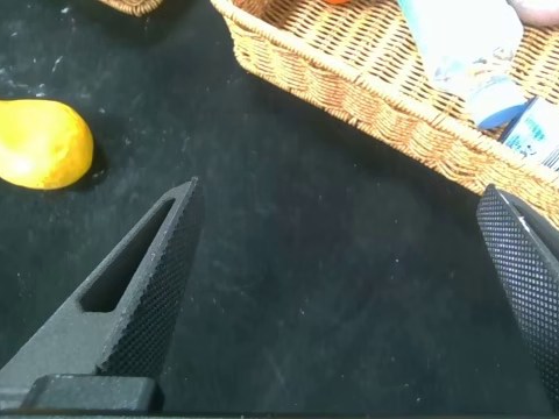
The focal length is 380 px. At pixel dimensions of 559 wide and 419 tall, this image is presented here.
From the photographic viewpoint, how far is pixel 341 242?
0.899 ft

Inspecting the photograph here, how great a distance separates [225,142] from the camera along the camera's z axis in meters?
0.313

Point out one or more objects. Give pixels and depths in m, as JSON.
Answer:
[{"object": "pear", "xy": [22, 142], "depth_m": 0.283}]

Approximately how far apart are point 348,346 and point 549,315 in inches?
7.31

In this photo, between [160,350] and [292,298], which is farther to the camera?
[292,298]

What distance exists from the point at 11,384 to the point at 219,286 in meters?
0.214

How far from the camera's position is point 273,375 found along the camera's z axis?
0.848 feet

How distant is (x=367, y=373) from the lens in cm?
24.7

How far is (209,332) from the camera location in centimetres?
27.4

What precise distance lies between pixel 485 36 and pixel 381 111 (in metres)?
0.082

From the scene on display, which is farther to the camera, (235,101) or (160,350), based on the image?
(235,101)

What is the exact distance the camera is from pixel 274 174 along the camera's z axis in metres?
0.298

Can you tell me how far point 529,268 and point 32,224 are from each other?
0.350 metres

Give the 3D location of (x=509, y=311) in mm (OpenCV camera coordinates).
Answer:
(155, 69, 241)

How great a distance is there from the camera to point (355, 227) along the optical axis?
275mm

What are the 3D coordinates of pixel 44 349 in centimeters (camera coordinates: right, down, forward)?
(-4.4, 2.6, 7.4)

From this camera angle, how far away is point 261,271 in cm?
27.9

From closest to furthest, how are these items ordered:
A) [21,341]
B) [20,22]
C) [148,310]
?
1. [148,310]
2. [21,341]
3. [20,22]
